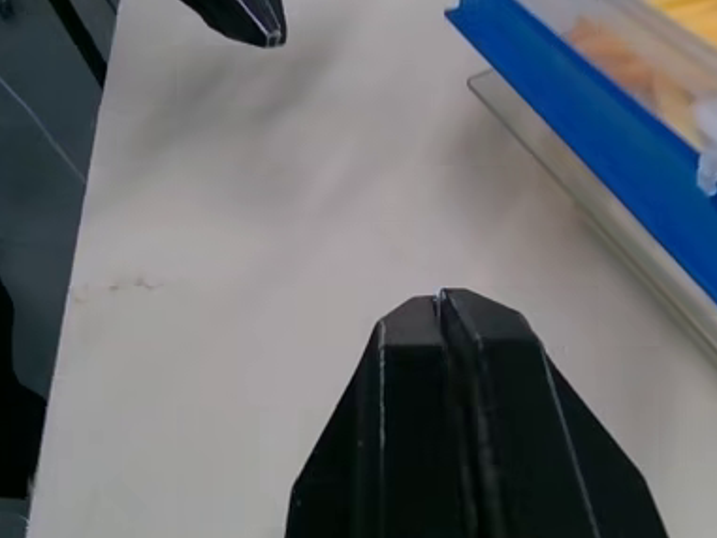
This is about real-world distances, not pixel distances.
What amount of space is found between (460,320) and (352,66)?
0.969ft

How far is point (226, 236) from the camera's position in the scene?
29.1cm

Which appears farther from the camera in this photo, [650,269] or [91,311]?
[91,311]

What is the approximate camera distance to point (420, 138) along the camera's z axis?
29.7 cm

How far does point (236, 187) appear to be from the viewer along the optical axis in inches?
12.28

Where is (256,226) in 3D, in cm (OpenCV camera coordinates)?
(-3.9, -1.7, 29.1)

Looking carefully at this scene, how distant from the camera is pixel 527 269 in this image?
23.1 cm

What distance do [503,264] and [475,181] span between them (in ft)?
0.147

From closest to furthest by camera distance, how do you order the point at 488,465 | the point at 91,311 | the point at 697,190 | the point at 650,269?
the point at 488,465, the point at 697,190, the point at 650,269, the point at 91,311

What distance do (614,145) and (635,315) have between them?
56mm

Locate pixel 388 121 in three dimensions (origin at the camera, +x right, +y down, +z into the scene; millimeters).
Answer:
(13, -62, 313)

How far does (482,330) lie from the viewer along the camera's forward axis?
0.076 metres

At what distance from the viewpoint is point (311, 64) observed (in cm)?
36.6

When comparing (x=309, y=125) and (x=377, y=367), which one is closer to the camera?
(x=377, y=367)

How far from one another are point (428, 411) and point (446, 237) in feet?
0.616

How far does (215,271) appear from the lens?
0.279m

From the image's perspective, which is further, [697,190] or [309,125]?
[309,125]

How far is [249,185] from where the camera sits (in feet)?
1.018

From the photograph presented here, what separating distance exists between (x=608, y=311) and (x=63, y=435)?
174 millimetres

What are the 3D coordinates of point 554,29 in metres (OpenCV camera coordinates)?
(0.054, -0.066, 0.201)

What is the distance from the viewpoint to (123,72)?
41.6 centimetres

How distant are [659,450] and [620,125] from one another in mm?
79

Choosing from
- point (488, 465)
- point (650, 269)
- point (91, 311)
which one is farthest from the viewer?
point (91, 311)
